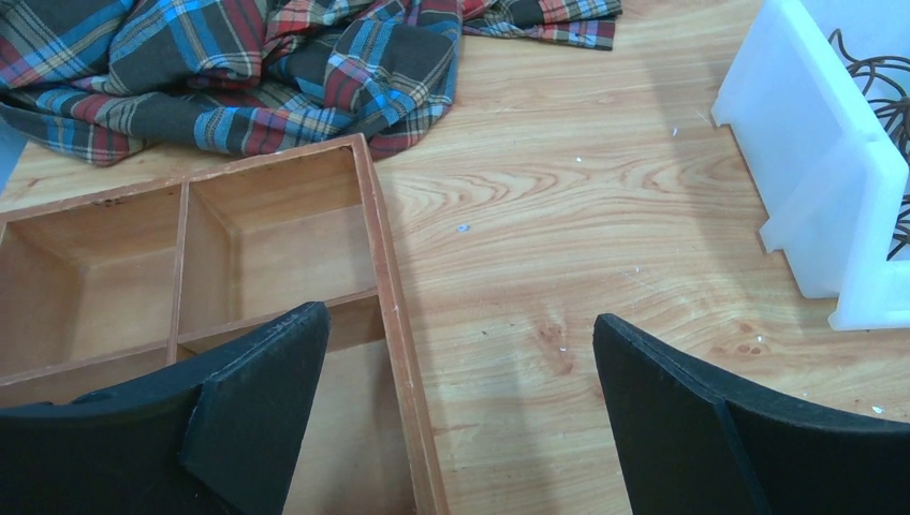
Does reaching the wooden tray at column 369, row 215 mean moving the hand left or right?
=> Left
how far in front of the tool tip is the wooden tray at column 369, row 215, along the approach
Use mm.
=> Roughly 66mm
